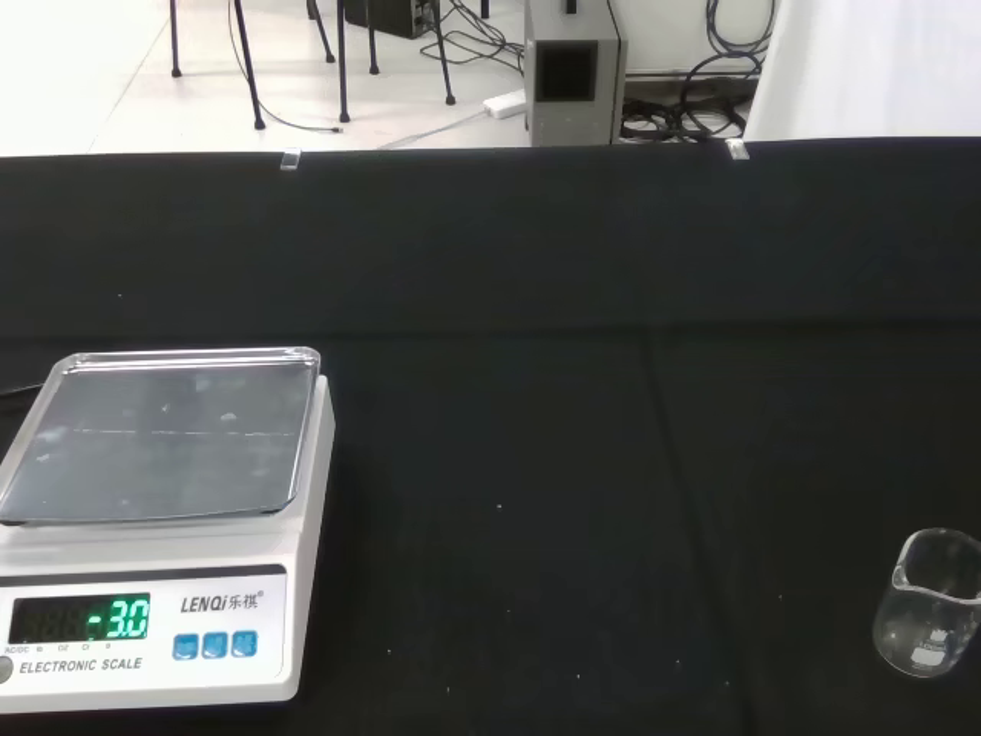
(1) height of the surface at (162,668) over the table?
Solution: 33 millimeters
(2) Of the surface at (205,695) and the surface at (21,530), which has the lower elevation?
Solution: The surface at (205,695)
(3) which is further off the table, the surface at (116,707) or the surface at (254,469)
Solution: The surface at (254,469)
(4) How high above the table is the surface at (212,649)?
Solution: 37 millimeters
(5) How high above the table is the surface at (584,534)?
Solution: 0 millimeters
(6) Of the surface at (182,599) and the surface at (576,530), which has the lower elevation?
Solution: The surface at (576,530)
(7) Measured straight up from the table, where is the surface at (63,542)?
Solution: 64 millimeters
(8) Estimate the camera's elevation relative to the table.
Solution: 496 millimeters
